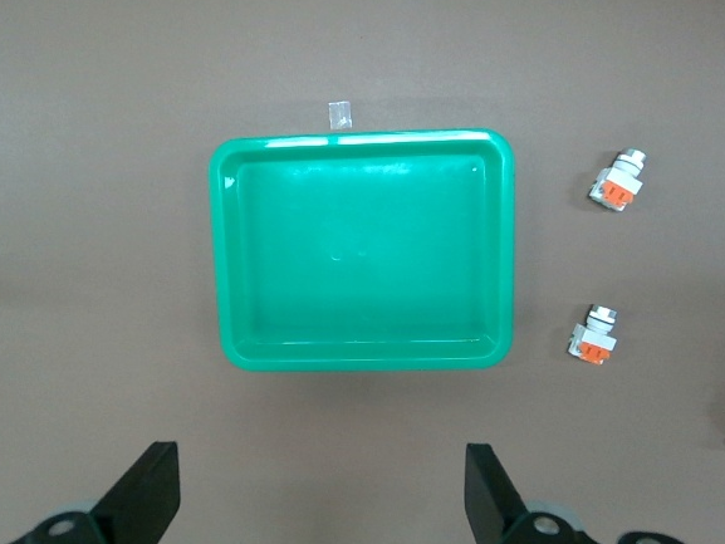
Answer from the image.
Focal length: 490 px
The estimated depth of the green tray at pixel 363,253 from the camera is 574 millimetres.
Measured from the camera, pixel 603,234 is 563 millimetres away.
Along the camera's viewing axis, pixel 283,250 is 577 millimetres out.
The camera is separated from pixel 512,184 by 527 millimetres.
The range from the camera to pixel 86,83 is 556 millimetres.
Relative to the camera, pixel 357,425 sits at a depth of 615 millimetres.
